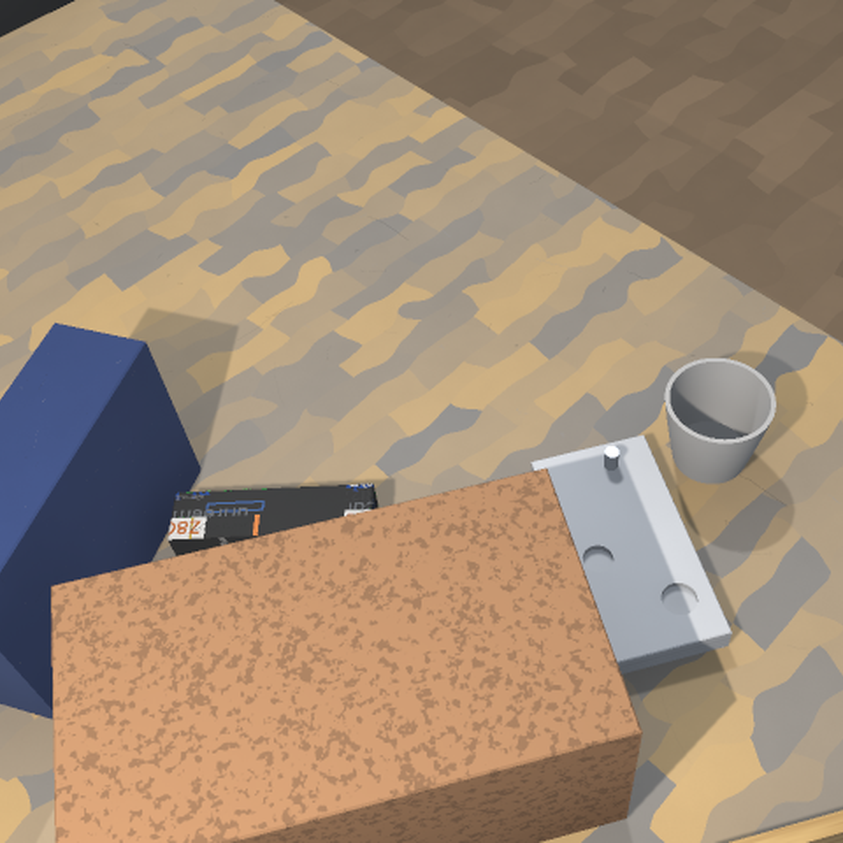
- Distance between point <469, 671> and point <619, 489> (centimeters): 15.8
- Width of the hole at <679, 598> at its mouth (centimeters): 1.5
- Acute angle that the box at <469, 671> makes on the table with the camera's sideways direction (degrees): 13
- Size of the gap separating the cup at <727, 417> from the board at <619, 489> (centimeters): 1.0
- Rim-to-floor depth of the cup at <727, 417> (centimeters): 3.8
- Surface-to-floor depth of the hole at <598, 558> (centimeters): 0.3
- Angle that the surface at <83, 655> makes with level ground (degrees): 0
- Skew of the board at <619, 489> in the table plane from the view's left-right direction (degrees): 77
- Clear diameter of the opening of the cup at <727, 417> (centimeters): 4.5
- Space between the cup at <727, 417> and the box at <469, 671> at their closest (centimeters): 8.0
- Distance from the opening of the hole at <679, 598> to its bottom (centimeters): 0.3
